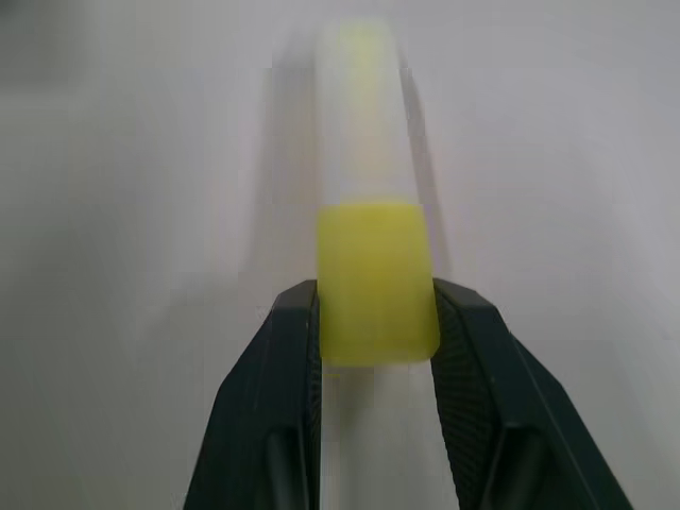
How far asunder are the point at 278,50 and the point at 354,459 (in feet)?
0.431

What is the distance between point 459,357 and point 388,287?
0.021 meters

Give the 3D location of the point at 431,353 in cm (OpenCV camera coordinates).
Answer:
(1.9, 2.0, 8.3)

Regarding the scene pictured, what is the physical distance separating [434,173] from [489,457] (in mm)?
87

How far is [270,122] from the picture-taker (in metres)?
0.135

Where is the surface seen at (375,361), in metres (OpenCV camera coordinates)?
(0.008, 0.021, 0.084)

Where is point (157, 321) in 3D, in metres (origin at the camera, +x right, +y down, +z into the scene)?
(-0.044, 0.017, 0.104)

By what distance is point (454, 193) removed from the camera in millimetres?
127

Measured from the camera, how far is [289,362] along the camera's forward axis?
0.066 metres

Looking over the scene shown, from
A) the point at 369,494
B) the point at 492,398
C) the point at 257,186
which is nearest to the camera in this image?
the point at 492,398

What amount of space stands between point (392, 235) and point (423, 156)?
5.1cm

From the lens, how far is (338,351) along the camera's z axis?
8.4 centimetres

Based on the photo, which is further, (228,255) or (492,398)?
(228,255)

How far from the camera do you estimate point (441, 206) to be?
0.410ft

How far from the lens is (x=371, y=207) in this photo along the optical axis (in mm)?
94

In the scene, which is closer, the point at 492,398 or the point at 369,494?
the point at 492,398

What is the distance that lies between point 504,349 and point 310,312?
0.107 ft

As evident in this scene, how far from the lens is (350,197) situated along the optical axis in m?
0.099

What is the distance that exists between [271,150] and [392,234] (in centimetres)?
5.9

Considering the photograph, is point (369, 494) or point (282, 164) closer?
point (369, 494)

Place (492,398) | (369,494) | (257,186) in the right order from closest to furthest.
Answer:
1. (492,398)
2. (369,494)
3. (257,186)

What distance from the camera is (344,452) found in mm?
91

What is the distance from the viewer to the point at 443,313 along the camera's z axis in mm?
80
